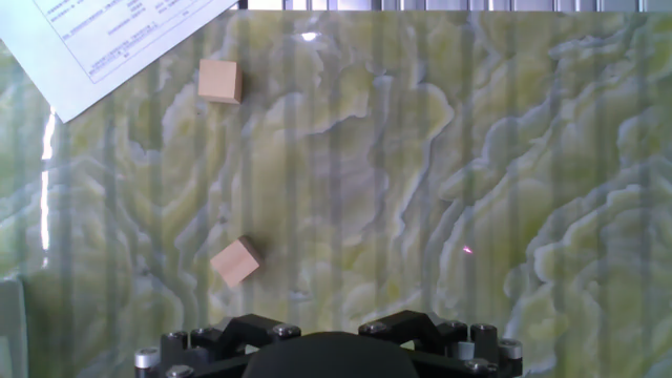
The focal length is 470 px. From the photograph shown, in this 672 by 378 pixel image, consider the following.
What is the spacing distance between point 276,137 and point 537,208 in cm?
24.2

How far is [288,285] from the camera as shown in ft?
1.38

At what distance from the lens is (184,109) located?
41.9 centimetres

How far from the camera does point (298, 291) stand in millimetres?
422

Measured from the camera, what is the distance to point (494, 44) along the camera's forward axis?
42.6 cm

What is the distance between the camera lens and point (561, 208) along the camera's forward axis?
42.7 centimetres

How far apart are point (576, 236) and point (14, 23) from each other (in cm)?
53.2

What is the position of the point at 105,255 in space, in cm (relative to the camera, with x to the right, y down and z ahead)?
(-20.5, 6.2, 41.8)

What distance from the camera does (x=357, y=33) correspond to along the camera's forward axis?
423 mm

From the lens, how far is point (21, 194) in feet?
1.36

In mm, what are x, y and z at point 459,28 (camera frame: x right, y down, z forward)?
(107, -139, 425)

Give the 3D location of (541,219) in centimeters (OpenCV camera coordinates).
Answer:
(18.1, 3.2, 42.7)

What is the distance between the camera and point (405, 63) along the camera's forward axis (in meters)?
0.42

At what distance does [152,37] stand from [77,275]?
8.62 inches

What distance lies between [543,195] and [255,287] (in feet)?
0.89

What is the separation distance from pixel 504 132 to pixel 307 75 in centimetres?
18.4

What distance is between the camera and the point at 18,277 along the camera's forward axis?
1.365 feet

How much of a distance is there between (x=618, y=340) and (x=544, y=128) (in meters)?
0.20
